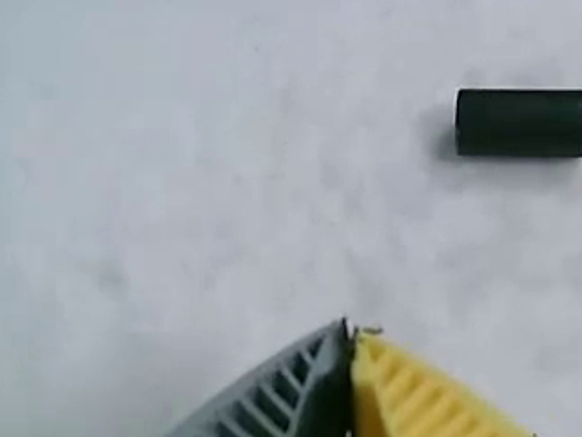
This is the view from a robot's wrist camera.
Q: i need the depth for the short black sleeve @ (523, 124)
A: 0.194 m.
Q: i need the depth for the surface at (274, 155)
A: 0.217 m.
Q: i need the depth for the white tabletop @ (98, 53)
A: 0.241 m.
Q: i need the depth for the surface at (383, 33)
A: 0.227 m.
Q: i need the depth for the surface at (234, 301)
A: 0.202 m.
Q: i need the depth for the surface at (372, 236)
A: 0.202 m.
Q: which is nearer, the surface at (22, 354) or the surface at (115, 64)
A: The surface at (22, 354).
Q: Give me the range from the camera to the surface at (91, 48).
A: 0.242 m.
